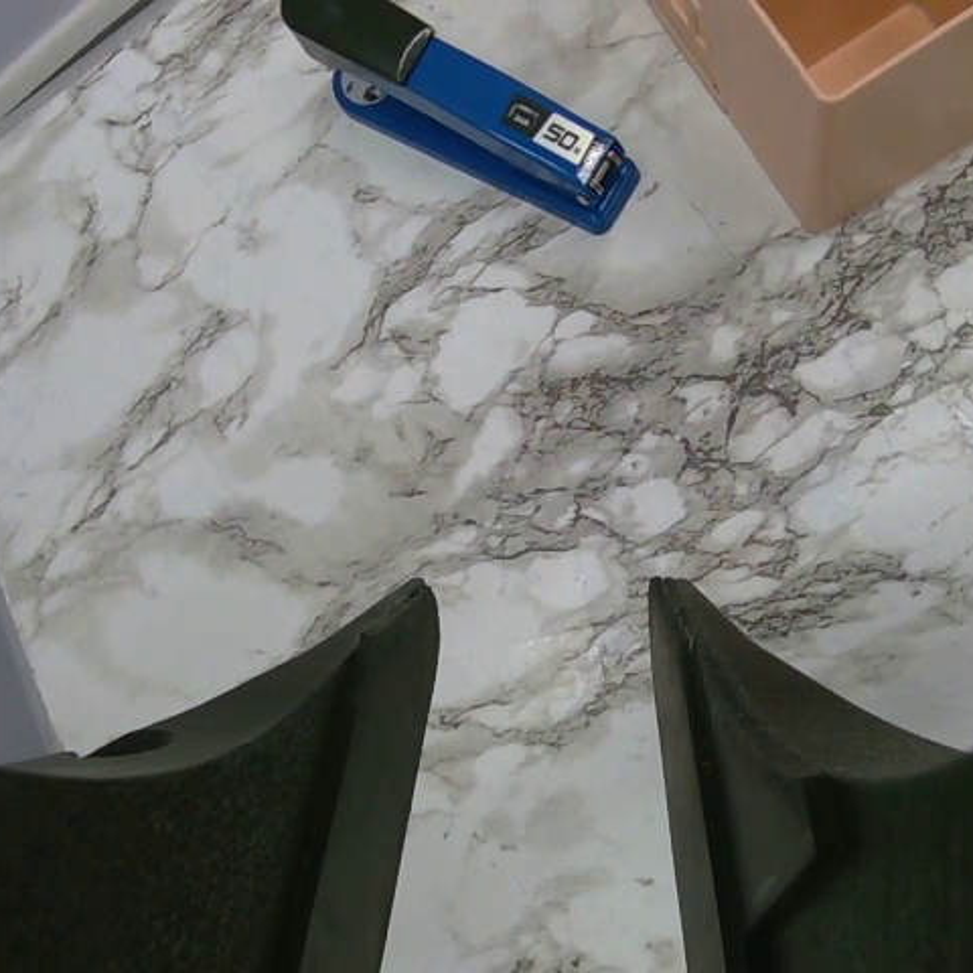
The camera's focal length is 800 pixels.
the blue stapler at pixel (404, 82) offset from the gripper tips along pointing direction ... 23.2 cm
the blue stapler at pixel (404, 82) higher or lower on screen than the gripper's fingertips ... Higher
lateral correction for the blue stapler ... Left
